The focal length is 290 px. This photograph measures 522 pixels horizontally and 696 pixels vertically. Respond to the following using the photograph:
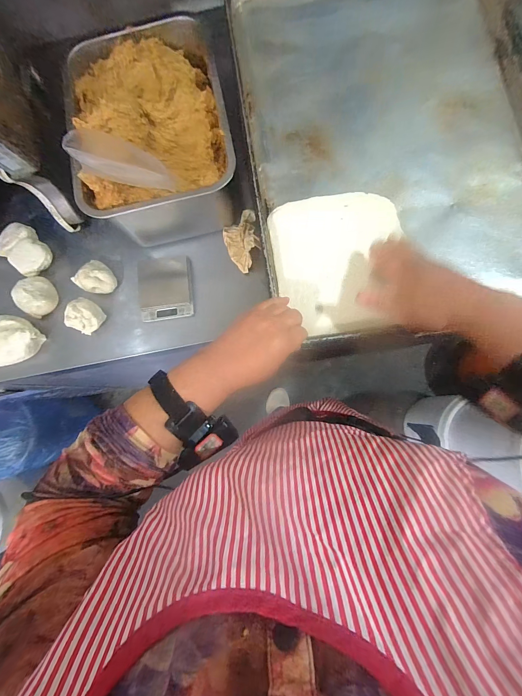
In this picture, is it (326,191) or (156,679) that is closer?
(156,679)

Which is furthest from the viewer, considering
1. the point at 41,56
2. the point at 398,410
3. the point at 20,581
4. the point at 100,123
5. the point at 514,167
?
the point at 398,410

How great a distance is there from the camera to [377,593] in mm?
159

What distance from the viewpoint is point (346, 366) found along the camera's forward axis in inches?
51.38

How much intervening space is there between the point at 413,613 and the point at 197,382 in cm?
23.1

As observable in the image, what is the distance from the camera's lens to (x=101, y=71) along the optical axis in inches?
20.23

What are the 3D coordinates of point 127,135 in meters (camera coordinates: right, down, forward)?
(-0.219, -0.350, 0.480)

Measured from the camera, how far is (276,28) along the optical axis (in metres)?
0.47

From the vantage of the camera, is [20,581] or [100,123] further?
[100,123]

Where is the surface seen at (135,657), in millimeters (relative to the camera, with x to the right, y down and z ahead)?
(-66, 163, 154)

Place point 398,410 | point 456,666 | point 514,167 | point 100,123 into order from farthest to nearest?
point 398,410, point 100,123, point 514,167, point 456,666

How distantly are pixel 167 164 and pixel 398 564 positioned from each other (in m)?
0.62

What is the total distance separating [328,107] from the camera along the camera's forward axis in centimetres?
44.7

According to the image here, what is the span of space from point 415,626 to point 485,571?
0.05 m

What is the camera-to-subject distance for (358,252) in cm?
40.5

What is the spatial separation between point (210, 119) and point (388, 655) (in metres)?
0.67

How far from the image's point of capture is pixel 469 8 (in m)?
0.44

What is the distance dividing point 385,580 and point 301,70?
642 millimetres

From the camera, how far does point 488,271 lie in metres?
0.39

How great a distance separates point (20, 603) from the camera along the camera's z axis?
0.20m

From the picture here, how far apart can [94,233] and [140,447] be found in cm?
54.9

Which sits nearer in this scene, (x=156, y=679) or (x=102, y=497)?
(x=156, y=679)

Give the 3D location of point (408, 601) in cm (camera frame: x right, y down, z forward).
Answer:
(7.7, 13.2, 15.2)
